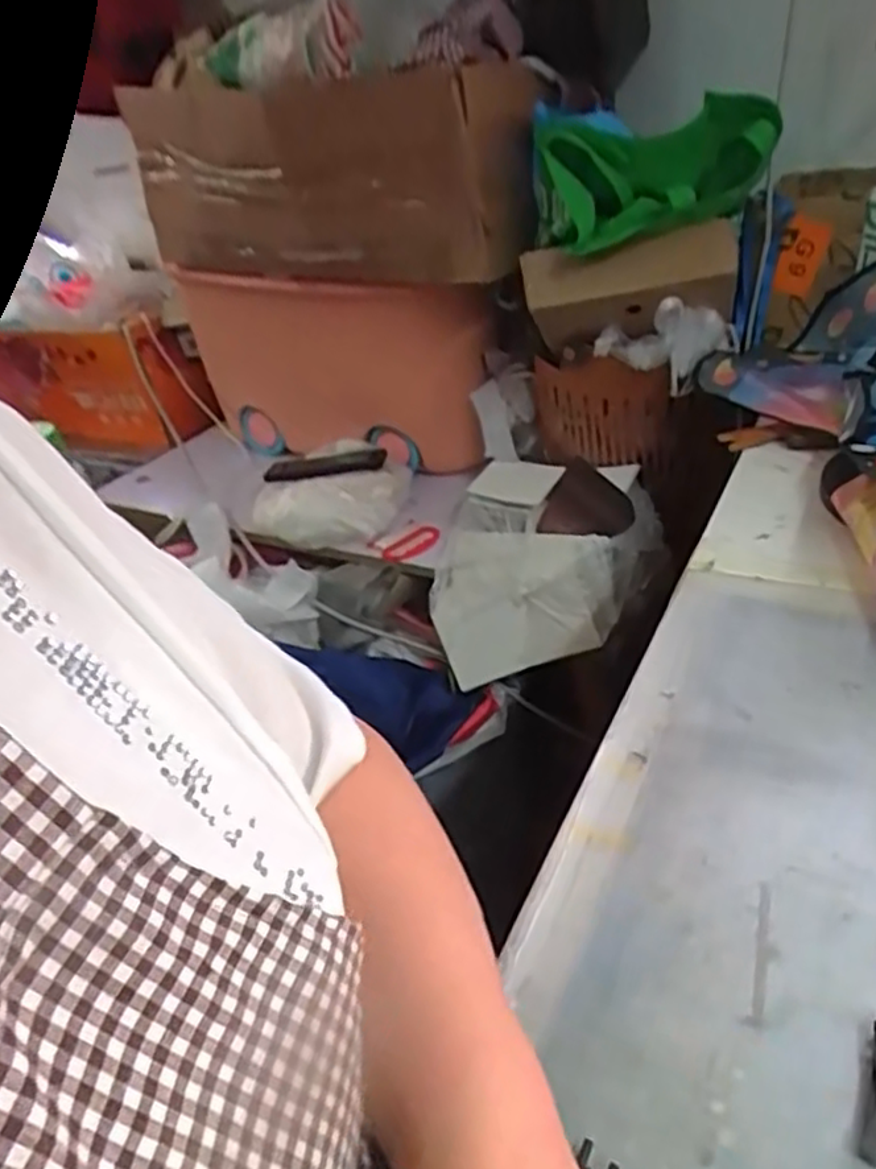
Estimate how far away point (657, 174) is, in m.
0.765
